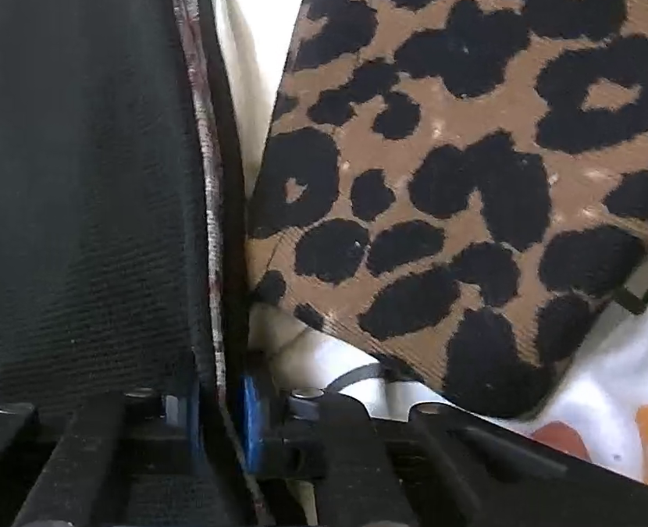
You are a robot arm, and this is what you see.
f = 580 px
Judge whether the spot at (396, 357) lies more than 190 mm away from the camera. Format: JSON
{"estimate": false}
Judge whether the spot at (203, 348) lies more than 200 mm away from the camera. Format: JSON
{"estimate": false}
Judge whether the spot at (265, 196) lies more than 210 mm away from the camera. Format: JSON
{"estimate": false}
Judge whether the spot at (407, 275) lies more than 200 mm away from the camera. Format: JSON
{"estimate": false}
Judge whether the spot at (432, 98) lies more than 50 mm away from the camera. Format: JSON
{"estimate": true}
Judge whether the spot at (419, 190) lies more than 60 mm away from the camera. Format: JSON
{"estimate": true}
Find the depth of the spot at (453, 73). I need it in mm. A rough figure will do. Format: JSON
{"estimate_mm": 125}
